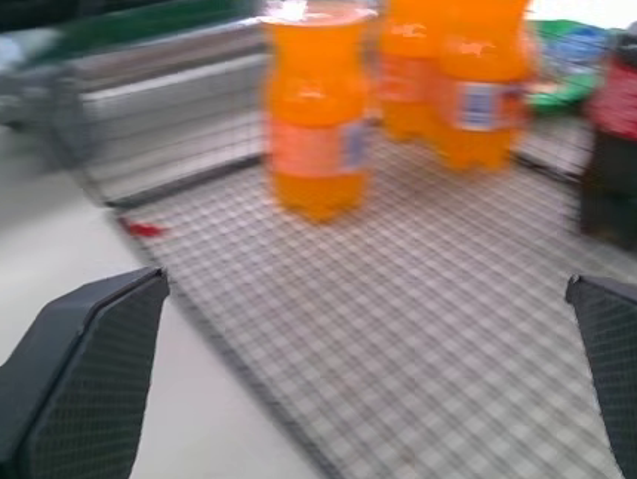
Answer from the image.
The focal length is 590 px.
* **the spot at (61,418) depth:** 6.2 cm
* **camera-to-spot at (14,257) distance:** 33.2 cm
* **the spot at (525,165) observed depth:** 40.8 cm
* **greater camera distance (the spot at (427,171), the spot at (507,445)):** the spot at (427,171)
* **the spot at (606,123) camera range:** 29.5 cm
